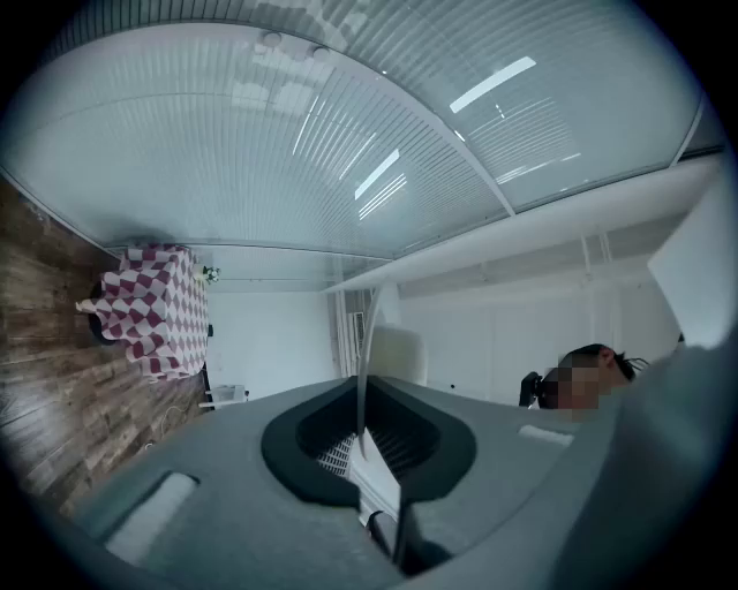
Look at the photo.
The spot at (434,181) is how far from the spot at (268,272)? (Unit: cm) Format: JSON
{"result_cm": 178.7}
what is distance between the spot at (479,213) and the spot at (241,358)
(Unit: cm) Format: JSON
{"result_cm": 393.5}
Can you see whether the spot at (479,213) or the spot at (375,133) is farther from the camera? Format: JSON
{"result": "spot at (479,213)"}
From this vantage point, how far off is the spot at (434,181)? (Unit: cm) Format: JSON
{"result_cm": 65.4}
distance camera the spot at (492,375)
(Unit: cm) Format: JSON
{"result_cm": 179.9}
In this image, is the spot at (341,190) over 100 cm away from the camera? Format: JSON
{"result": false}
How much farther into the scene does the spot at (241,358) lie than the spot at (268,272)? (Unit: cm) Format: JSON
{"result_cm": 97.7}
